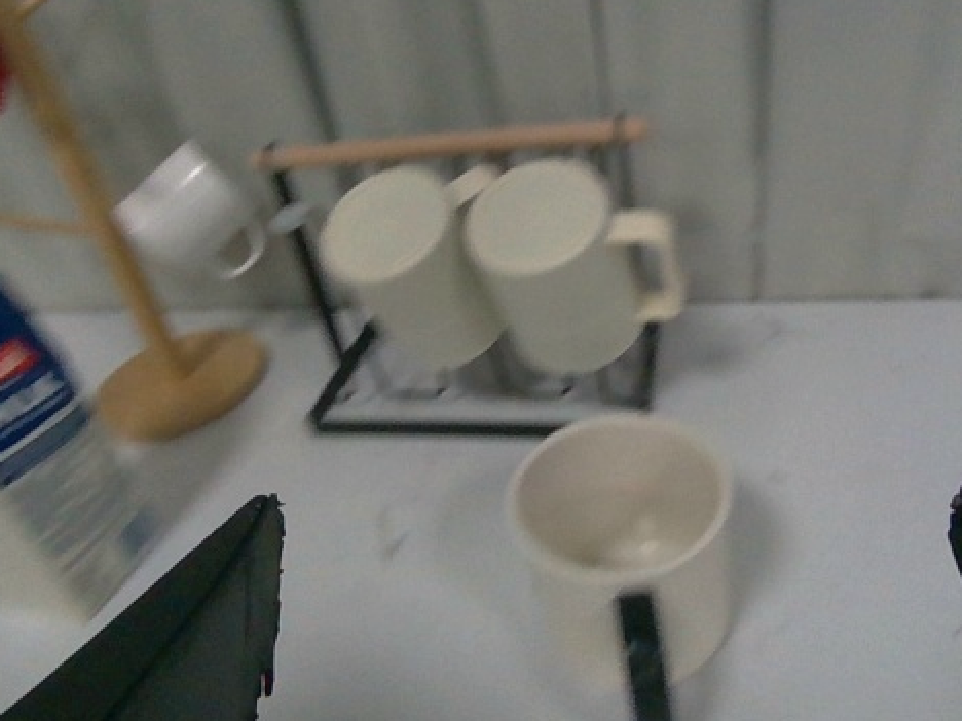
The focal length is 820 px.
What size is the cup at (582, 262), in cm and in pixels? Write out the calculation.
Real span ≈ 11.6 cm
Endpoints: (534, 161), (624, 350)
Span in the image = √((624 - 534)² + (350 - 161)²) = 209 px
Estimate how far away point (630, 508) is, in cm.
41.8
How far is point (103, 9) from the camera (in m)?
0.531
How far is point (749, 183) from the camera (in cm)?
52.6
